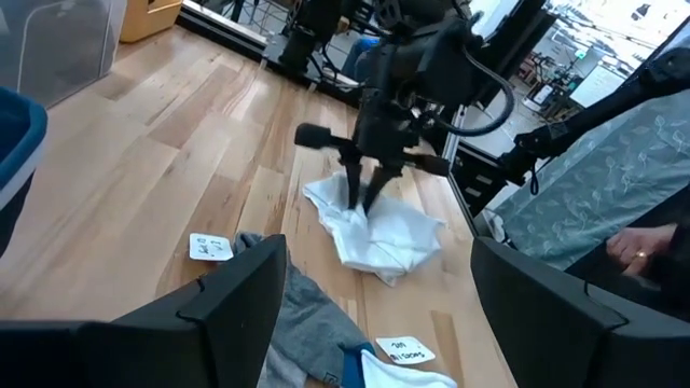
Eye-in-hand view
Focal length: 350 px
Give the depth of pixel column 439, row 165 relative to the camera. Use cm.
42.4 cm
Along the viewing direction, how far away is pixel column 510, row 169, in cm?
90.7 cm
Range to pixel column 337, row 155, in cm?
57.2 cm
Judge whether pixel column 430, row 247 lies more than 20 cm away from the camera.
Yes
